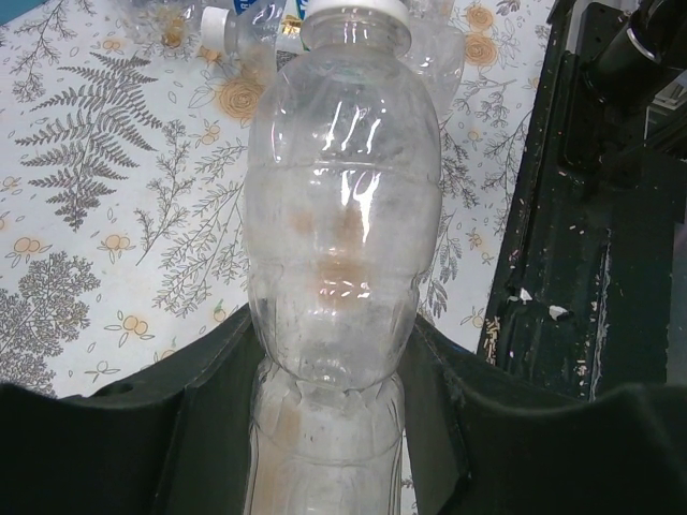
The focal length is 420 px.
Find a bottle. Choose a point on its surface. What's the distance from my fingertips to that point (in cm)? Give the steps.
Where the fingertips would meet: at (331, 312), depth ≈ 14.9 cm
Bottle: at (344, 215), depth ≈ 9.4 cm
Forward = object depth - fingertip depth = 9.4 - 14.9 = -5.5 cm
Right of the fingertips ≈ 0.3 cm
Down from the fingertips ≈ -2.8 cm
Total distance = sqrt(forward^2 + right^2 + down^2) = sqrt((-5.5)^2 + 0.3^2 + (-2.8)^2) = 6.2 cm
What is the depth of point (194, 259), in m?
0.298
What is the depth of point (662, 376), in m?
0.308
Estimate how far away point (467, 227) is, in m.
0.329
